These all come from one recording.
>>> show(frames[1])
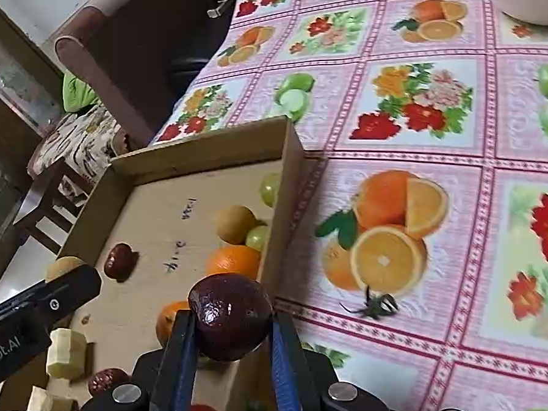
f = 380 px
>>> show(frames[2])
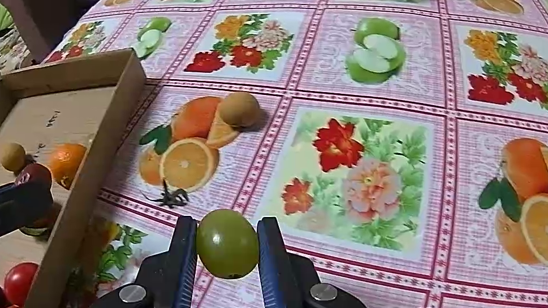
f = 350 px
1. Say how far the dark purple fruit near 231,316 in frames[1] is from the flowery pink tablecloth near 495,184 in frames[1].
I'd say 178 mm.
